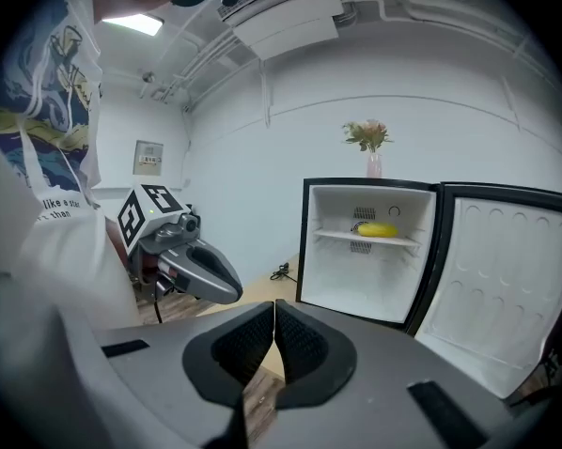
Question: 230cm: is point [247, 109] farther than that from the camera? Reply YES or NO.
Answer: NO

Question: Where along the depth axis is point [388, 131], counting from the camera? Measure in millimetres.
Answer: 846mm

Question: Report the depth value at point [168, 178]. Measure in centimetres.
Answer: 200.9cm

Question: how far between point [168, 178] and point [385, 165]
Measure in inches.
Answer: 116.7in

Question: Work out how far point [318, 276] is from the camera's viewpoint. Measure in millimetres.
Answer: 614mm

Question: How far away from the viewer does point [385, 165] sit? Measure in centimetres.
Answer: 89.5cm

